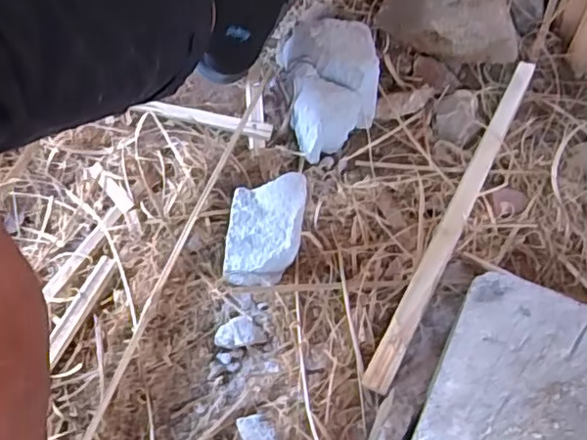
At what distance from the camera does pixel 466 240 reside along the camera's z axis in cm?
67.3

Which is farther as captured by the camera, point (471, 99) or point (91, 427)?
point (471, 99)

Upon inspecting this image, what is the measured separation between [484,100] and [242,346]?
494 millimetres

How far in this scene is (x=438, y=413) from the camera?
47.4 centimetres

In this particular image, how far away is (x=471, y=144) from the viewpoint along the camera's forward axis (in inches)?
29.84

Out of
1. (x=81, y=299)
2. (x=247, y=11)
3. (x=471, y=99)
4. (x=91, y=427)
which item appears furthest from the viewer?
(x=471, y=99)

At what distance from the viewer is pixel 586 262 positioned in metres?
0.681

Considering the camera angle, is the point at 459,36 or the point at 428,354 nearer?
the point at 428,354

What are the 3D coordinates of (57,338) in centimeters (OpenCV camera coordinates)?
(-22.3, 11.2, 55.3)

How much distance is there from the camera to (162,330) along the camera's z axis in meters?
0.575

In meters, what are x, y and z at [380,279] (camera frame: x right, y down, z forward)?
(0.093, 0.064, 0.632)

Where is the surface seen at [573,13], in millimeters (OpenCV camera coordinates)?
(429, -317, 897)

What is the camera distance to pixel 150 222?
624 millimetres

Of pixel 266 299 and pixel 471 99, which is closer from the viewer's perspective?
pixel 266 299

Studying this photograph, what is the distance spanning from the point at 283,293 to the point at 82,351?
0.201 metres

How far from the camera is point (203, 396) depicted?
21.89 inches

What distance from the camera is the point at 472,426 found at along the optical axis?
465 mm

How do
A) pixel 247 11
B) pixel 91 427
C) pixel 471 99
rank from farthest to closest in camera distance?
pixel 471 99
pixel 247 11
pixel 91 427

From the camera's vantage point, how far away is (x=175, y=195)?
65.7cm

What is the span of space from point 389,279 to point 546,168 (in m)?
0.265

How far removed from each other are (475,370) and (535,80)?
0.530m

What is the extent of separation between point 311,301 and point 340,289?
0.109 feet

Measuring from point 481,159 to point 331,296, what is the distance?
273mm
